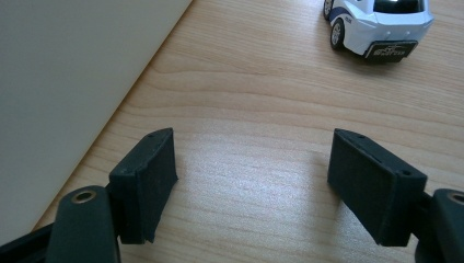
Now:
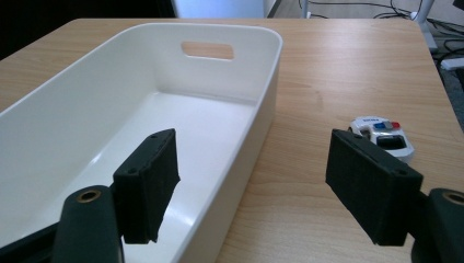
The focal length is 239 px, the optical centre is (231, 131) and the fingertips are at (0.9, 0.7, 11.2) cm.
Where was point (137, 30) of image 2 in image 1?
out of view
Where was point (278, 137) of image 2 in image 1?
[214, 6]
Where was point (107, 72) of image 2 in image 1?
out of view
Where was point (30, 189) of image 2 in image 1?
out of view
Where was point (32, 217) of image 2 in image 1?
out of view
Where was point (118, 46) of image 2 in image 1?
out of view
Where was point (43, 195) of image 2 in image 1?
out of view
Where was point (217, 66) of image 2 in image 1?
out of view
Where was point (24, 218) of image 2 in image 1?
out of view
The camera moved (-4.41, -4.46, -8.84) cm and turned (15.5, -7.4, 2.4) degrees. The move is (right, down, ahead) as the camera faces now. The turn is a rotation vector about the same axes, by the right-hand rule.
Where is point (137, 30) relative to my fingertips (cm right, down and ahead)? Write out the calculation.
Same point in image 1: out of view, so can't triangulate
Estimated depth ≈ 29.5 cm
Right of the camera ≈ -11.7 cm
Down from the camera ≈ -12.6 cm
From the fingertips = (right, down, depth) - fingertips = (-11.7, -12.6, 29.5) - (0.9, 0.7, 11.2) = (-12.6, -13.3, 18.3) cm
Between the fingers? no
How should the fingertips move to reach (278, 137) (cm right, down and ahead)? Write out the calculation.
Same point in image 1: (214, 6)
Lens distortion: small
With the camera's turn undone = (214, 6) rotated by (-15.5, 7.4, -2.4) degrees = (242, 80)
Parallax in y = 80 - 137 = -57 px
Pixels from centre = 80 - 131 = -51 px
Depth = (focal length * move down - pixels from centre * move ahead) / parallax = (239 * (-4.46) - (-51) * (-8.84)) / (-57) = (-1065.94 - 450.84) / (-57) = -1516.78 / (-57) = 26.6 cm
Right of the camera = (x - centre x) * depth / focal length = (278 - 231) * 26.6 / 239 = 5.2 cm
Down from the camera = (y - centre y) * depth / focal length = (137 - 131) * 26.6 / 239 = 0.7 cm
From the fingertips = (right, down, depth) - fingertips = (5.2, 0.7, 26.6) - (0.9, 0.7, 11.2) = (4.3, 0.0, 15.4) cm
Between the fingers? no
